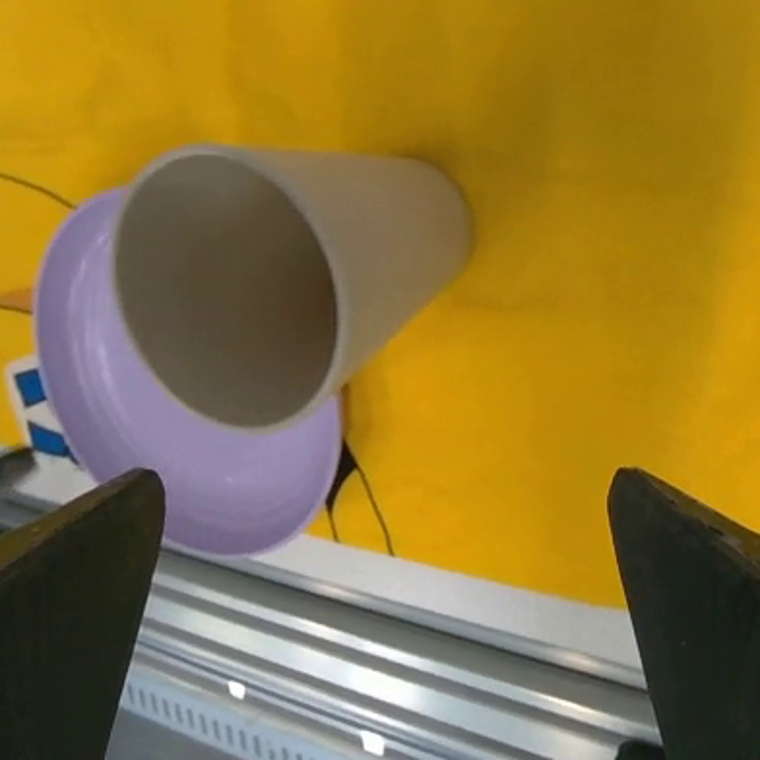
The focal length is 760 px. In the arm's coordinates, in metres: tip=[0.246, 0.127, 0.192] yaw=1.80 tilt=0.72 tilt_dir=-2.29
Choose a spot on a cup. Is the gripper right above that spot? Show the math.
Cup: pixel (272, 266)
Going straight down, the gripper lands at: (594, 305)
Gap right in the picture: about -0.110 m
Gap up in the picture: about 0.015 m
Picture right, in the arm's axes = (cos(yaw), sin(yaw)) = (cos(1.80), sin(1.80)) = (-0.227, 0.974)
Picture up, in the arm's axes = (-sin(yaw), cos(yaw)) = (-0.974, -0.227)
Move = gap right * picture right + gap up * picture up = -0.110 * (-0.227, 0.974) + 0.015 * (-0.974, -0.227) = (0.010, -0.111) m
New position = tip + move = (0.246, 0.127) + (0.010, -0.111) = (0.256, 0.016) m
Length of the move = sqrt(0.010^2 + (-0.111)^2) = 0.111 m
Lined up (within 0.02 m)? 0.111 >= 0.02, so no
